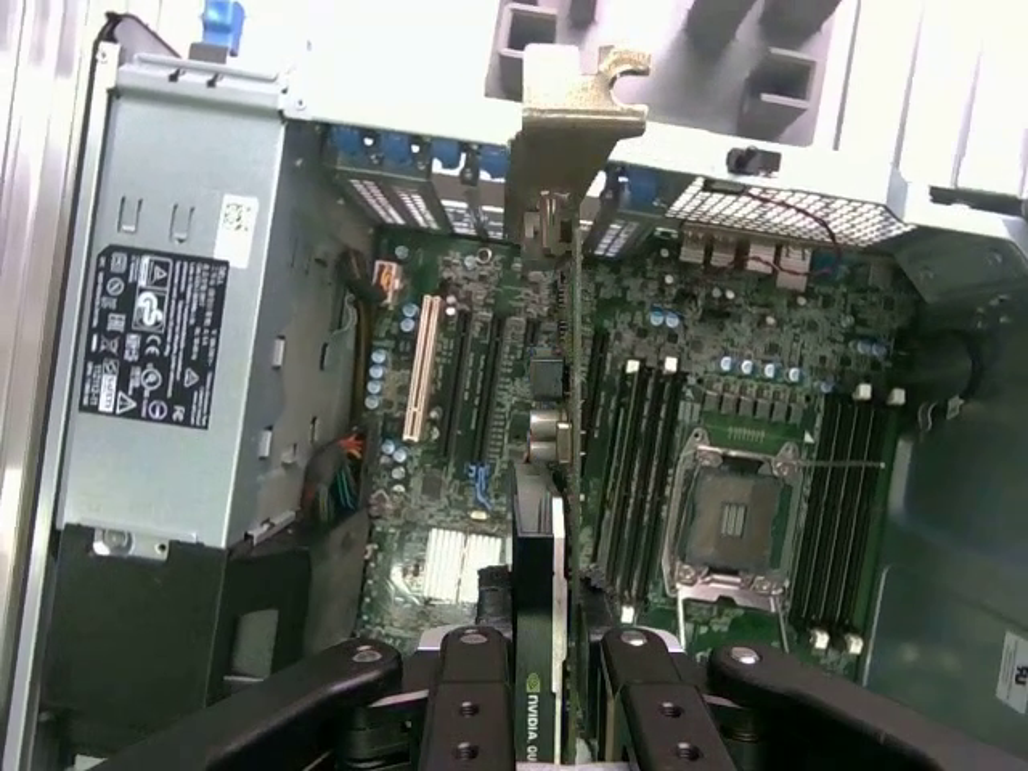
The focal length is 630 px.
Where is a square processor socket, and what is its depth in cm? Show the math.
Position in the image: (733, 501)
Edges: (724, 568), (740, 467)
Span in pixels = sqrt((740 - 724)**2 + (568 - 467)**2) = 102 px
Physical span ~ 6.2 cm
Distance = focal length * physical span / span in pixels = 630 * 6.2 / 102 = 38.3 cm
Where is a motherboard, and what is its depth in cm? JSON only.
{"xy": [741, 402], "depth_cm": 37.7}
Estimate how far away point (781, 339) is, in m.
0.379
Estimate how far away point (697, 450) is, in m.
0.380
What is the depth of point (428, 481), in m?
0.384
